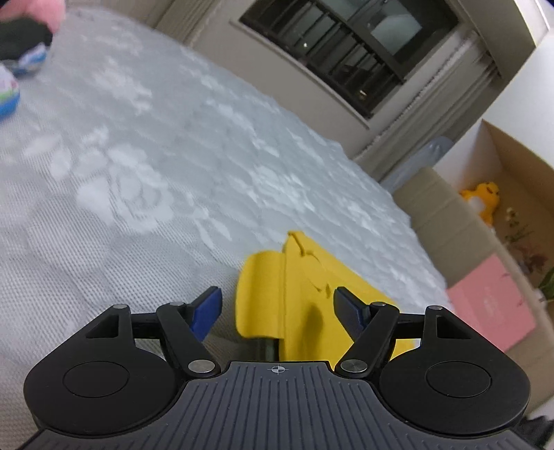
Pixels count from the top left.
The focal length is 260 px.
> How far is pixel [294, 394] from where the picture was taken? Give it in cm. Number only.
5.1
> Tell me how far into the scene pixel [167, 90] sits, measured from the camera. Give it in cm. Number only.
42.5
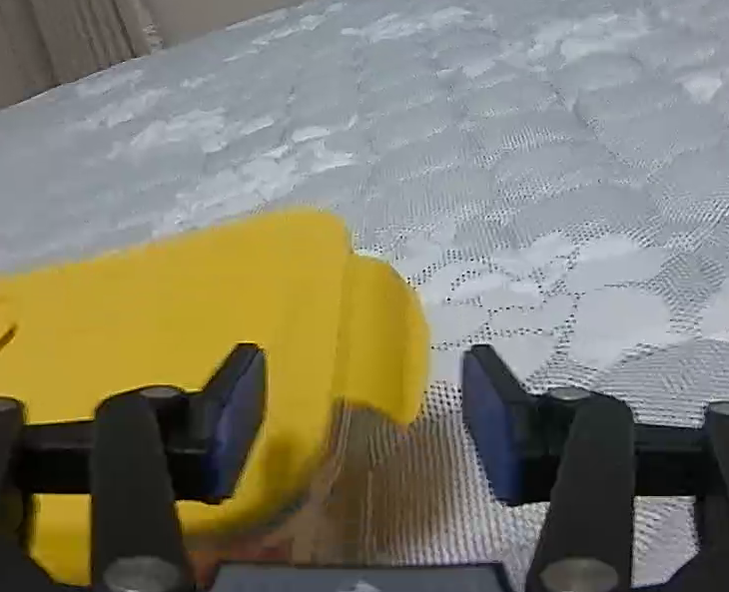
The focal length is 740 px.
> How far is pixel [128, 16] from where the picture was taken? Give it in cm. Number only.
197.8
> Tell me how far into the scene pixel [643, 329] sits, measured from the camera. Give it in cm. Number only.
27.3
